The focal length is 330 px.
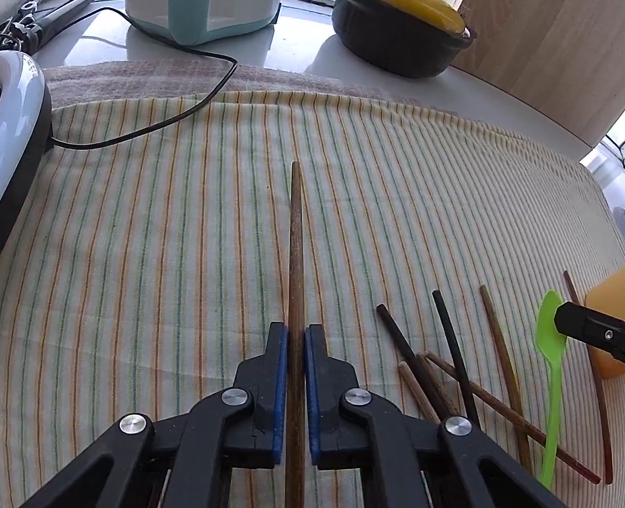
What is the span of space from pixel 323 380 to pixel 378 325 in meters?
0.076

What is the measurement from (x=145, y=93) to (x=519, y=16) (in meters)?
0.509

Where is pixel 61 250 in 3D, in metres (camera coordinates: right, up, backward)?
(-0.119, 0.002, -0.122)

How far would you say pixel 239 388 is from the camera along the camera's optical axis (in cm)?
8.1

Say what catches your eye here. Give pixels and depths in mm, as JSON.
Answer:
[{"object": "striped cloth", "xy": [133, 261], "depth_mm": 132}, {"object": "red-tipped wooden chopstick", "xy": [295, 255], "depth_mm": 155}]

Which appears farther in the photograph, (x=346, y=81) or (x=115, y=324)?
(x=346, y=81)

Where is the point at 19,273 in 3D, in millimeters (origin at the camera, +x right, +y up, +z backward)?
(-138, -10, -108)

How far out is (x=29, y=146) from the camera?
0.099 m

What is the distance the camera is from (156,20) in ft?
0.675

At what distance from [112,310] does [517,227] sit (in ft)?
0.945

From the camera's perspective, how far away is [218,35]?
9.20 inches

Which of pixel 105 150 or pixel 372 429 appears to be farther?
pixel 105 150

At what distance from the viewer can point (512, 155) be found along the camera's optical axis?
298 mm

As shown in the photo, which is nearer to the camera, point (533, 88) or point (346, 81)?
point (346, 81)

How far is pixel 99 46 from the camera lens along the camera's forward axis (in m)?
0.209

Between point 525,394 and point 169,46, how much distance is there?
0.388 meters

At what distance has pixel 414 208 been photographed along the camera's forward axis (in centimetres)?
20.3

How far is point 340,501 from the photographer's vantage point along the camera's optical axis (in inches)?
4.32
